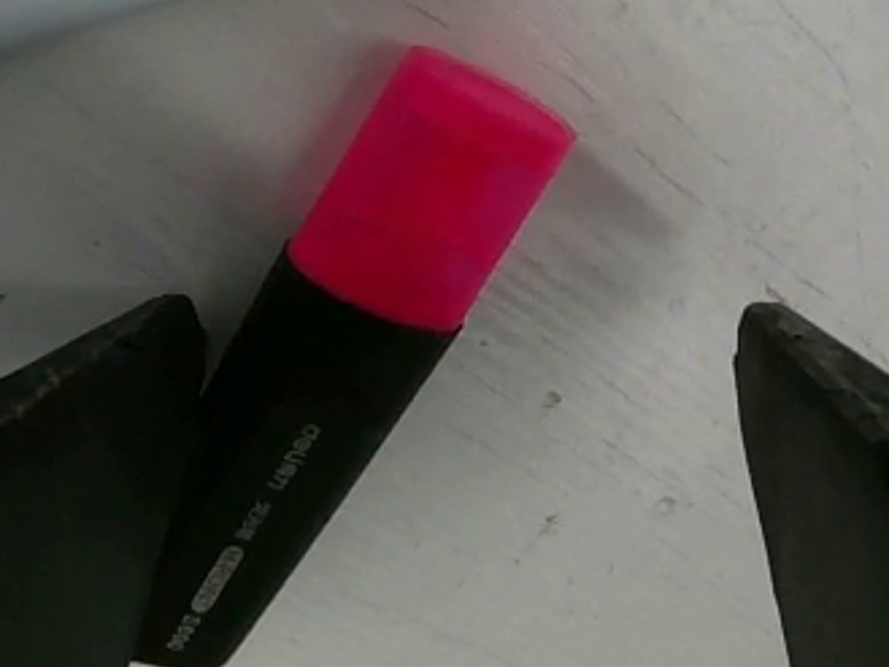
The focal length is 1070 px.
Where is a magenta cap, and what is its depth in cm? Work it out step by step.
Position in the image: (428, 182)
Endpoints: (361, 310), (499, 81)
Apparent size = √((499 − 361)² + (310 − 81)²) = 267 px
True size ≈ 3.4 cm
Distance from the camera = focal length × true size / apparent size = 1070 × 3.4 / 267 = 13.6 cm
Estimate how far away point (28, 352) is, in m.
0.146
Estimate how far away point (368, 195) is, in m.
0.135
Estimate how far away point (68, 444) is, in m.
0.108
